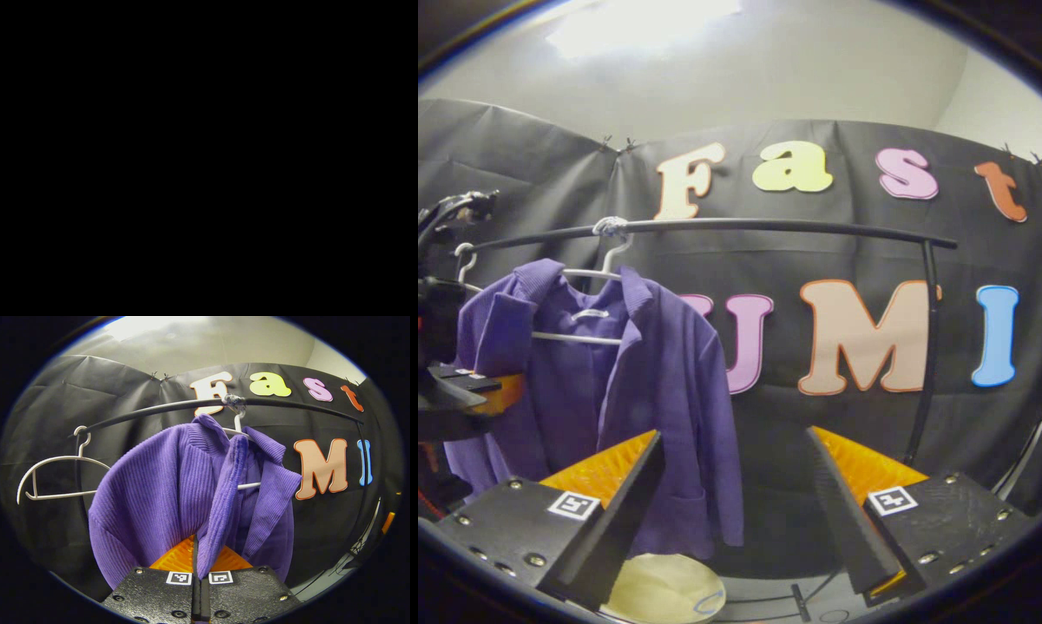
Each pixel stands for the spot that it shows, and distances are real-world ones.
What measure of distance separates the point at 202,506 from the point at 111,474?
0.093 metres

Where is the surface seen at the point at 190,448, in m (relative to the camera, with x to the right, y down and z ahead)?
(-0.014, -0.025, 0.135)

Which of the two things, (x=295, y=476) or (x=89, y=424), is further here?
(x=89, y=424)

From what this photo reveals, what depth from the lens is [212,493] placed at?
12.9 cm

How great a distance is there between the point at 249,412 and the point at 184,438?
0.582 metres

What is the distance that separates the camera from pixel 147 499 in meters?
0.120

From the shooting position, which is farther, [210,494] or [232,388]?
[232,388]

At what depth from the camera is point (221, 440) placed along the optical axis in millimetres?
149

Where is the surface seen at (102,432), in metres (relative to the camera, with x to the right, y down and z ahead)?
(-0.439, -0.189, 0.448)

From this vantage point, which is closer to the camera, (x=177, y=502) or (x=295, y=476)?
(x=177, y=502)

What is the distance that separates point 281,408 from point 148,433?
0.710 metres

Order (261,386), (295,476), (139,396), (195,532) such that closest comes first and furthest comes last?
(195,532) → (295,476) → (261,386) → (139,396)

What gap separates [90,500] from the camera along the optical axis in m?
0.355

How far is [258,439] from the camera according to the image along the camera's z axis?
20.2cm

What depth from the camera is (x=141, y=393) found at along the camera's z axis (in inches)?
27.68

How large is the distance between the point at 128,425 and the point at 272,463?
0.676 meters

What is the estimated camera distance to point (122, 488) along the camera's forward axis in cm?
11.0

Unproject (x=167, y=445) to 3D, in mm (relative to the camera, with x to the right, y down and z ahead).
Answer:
(-38, -28, 133)

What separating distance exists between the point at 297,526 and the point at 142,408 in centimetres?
108.4

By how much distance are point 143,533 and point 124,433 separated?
1.994ft

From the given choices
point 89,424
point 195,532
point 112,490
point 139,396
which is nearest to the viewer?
point 112,490

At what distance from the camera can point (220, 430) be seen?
0.474 feet

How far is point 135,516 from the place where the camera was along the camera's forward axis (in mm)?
114
